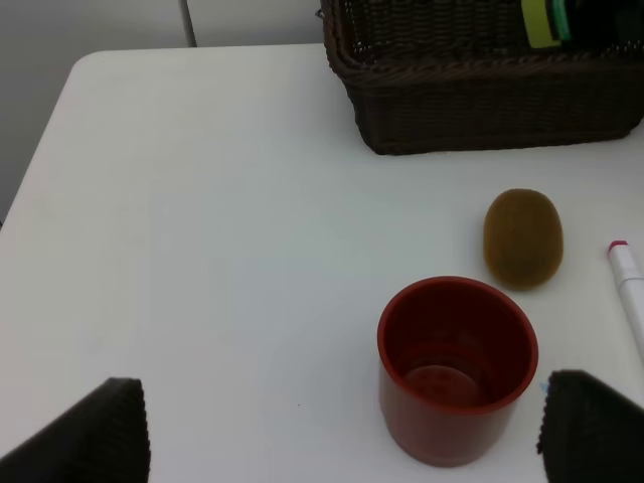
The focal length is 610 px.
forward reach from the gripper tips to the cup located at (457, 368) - 23.3 cm
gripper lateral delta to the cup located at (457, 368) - 8.2 cm right
